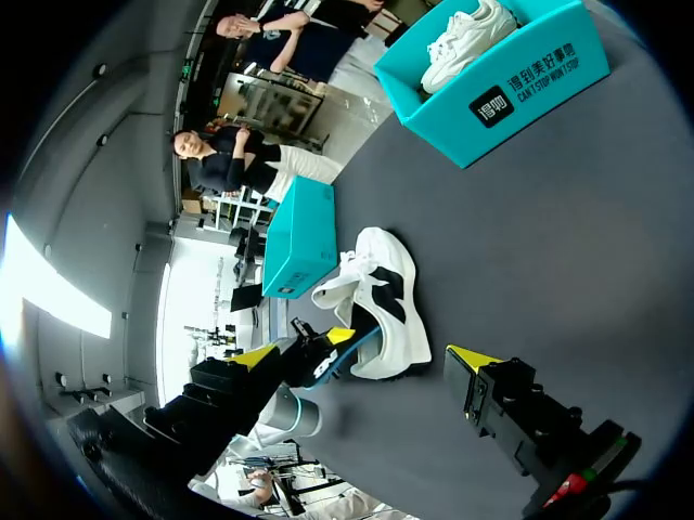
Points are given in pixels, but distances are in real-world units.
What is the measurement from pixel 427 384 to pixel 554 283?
248 millimetres

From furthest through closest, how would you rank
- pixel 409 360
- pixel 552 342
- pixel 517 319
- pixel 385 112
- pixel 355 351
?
pixel 385 112
pixel 355 351
pixel 409 360
pixel 517 319
pixel 552 342

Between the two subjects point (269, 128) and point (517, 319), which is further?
point (269, 128)

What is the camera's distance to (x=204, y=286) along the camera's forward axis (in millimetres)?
3666

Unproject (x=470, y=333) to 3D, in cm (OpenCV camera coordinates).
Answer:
(15.0, 9.4, 28.8)

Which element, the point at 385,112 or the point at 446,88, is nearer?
the point at 446,88

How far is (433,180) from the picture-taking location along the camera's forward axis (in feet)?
1.261

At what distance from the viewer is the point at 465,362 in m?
0.086

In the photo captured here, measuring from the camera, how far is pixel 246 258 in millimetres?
3341

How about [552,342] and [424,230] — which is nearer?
[552,342]

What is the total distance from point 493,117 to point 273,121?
5.554m

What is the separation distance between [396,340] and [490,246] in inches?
7.48

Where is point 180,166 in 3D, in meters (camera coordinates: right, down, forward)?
(-3.627, -1.987, 3.080)

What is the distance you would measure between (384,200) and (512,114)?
334mm

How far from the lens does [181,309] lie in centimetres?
327.9

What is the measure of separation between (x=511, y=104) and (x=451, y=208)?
19.9 cm

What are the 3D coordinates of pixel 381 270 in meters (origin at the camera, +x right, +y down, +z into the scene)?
(0.029, 0.006, 0.382)

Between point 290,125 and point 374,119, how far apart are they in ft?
10.691

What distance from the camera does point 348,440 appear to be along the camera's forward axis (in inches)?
18.62

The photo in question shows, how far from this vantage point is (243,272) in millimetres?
3609

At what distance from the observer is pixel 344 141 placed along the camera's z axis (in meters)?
2.729

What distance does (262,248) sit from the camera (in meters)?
3.603

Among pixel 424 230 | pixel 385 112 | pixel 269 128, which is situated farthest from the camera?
pixel 269 128
